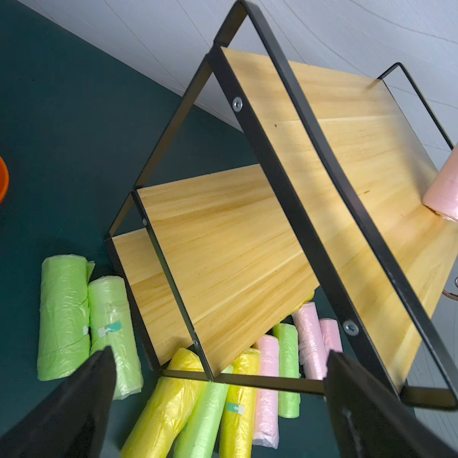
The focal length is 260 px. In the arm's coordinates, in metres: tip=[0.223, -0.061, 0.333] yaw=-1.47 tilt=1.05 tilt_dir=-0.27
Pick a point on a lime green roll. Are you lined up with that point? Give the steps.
Lime green roll: pixel (112, 329)
Going straight down, the gripper lands at: (92, 363)
Gap right in the image ≈ 0.010 m
Gap up in the image ≈ 0.035 m
Image right, in the arm's axes = (cos(yaw), sin(yaw)) = (cos(-1.47), sin(-1.47)) = (0.101, -0.995)
Image up, in the arm's axes = (-sin(yaw), cos(yaw)) = (0.995, 0.101)
Move = gap right · image right + gap up · image up = 0.010 · (0.101, -0.995) + 0.035 · (0.995, 0.101) = (0.036, -0.006) m
New position = tip + move = (0.223, -0.061) + (0.036, -0.006) = (0.259, -0.067) m
Distance to move = √(0.036² + (-0.006)²) = 0.036 m
Lined up (within 0.02 m)? 0.036 ≥ 0.02, so no
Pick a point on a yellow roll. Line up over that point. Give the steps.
Yellow roll: pixel (168, 409)
Going straight down, the gripper lands at: (92, 363)
Gap right in the image ≈ 0.093 m
Gap up in the image ≈ -0.050 m
Image right, in the arm's axes = (cos(yaw), sin(yaw)) = (cos(-1.47), sin(-1.47)) = (0.101, -0.995)
Image up, in the arm's axes = (-sin(yaw), cos(yaw)) = (0.995, 0.101)
Move = gap right · image right + gap up · image up = 0.093 · (0.101, -0.995) + (-0.050) · (0.995, 0.101) = (-0.040, -0.098) m
New position = tip + move = (0.223, -0.061) + (-0.040, -0.098) = (0.183, -0.159) m
Distance to move = √((-0.040)² + (-0.098)²) = 0.106 m
Already lined up (within 0.02 m)? 0.106 ≥ 0.02, so no
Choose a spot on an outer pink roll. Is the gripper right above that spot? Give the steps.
Outer pink roll: pixel (267, 344)
Going straight down, the gripper lands at: (92, 363)
Gap right in the image ≈ 0.279 m
Gap up in the image ≈ 0.026 m
Image right, in the arm's axes = (cos(yaw), sin(yaw)) = (cos(-1.47), sin(-1.47)) = (0.101, -0.995)
Image up, in the arm's axes = (-sin(yaw), cos(yaw)) = (0.995, 0.101)
Move = gap right · image right + gap up · image up = 0.279 · (0.101, -0.995) + 0.026 · (0.995, 0.101) = (0.054, -0.275) m
New position = tip + move = (0.223, -0.061) + (0.054, -0.275) = (0.277, -0.336) m
Distance to move = √(0.054² + (-0.275)²) = 0.280 m
Lined up (within 0.02 m)? 0.280 ≥ 0.02, so no
